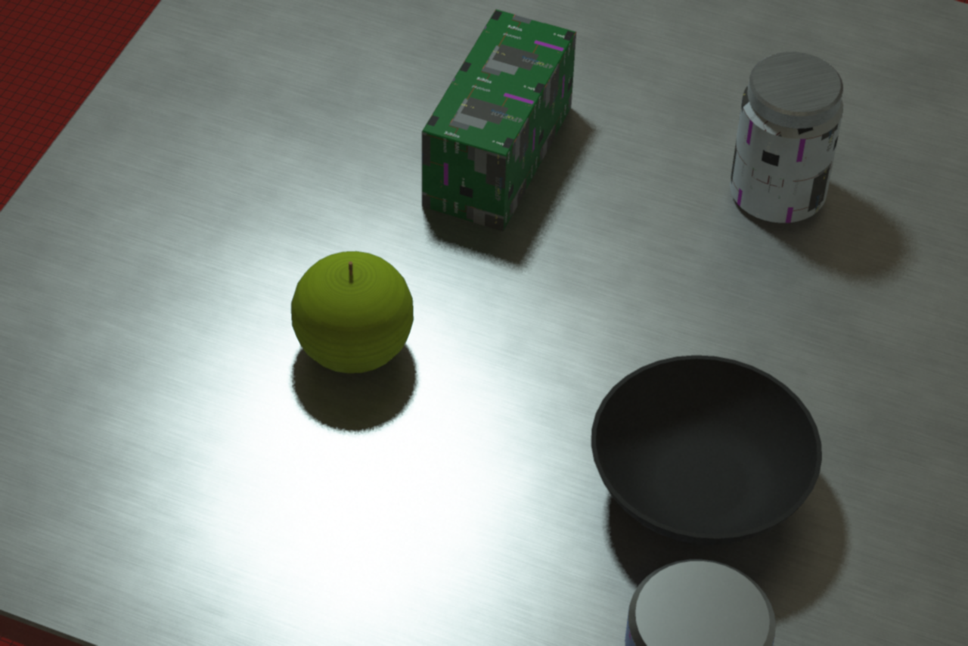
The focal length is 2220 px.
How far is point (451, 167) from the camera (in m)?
1.487
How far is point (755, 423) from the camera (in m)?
1.390
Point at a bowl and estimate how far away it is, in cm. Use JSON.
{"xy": [705, 448], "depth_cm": 139.0}
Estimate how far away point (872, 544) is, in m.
1.350
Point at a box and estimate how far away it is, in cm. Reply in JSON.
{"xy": [497, 119], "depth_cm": 148.0}
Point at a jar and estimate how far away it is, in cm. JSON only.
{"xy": [786, 137], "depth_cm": 145.6}
